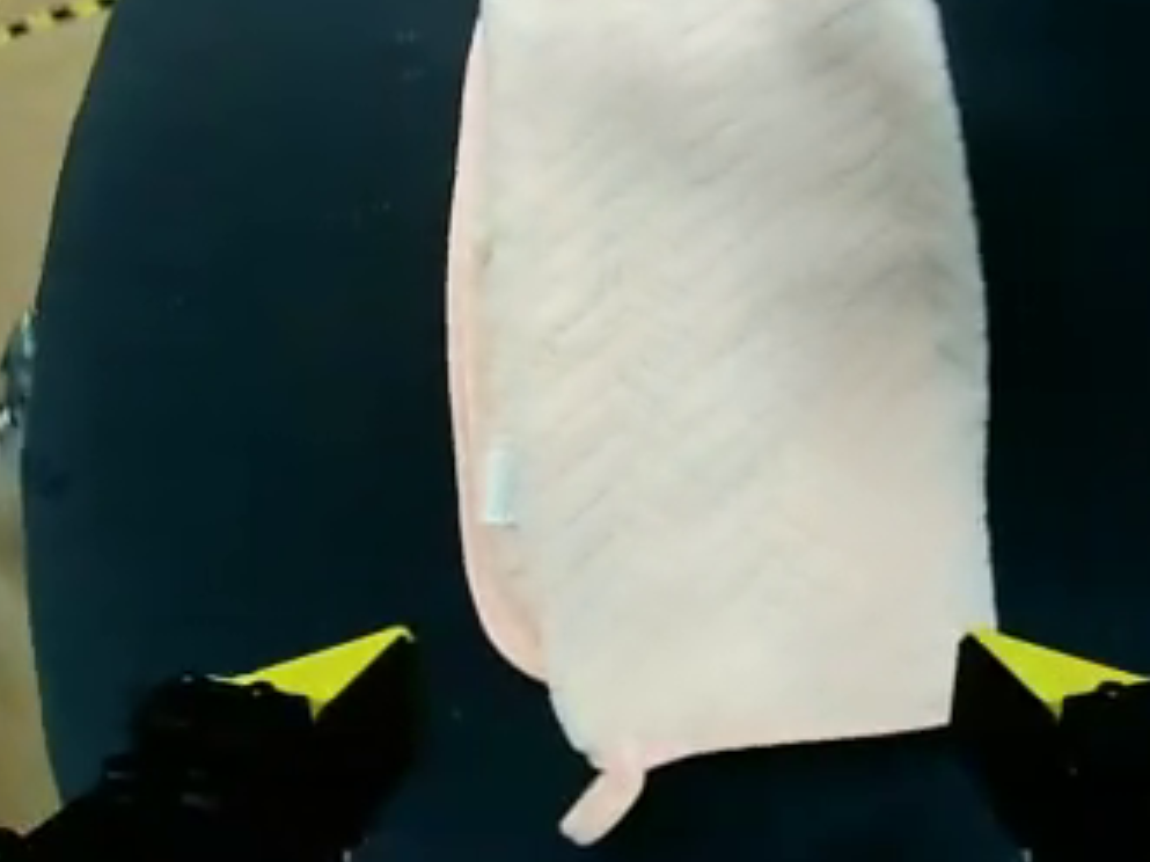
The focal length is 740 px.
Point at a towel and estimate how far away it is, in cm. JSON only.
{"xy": [717, 304], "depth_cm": 25.2}
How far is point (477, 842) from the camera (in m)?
0.252
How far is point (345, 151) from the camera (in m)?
0.281
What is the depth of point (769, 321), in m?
0.251
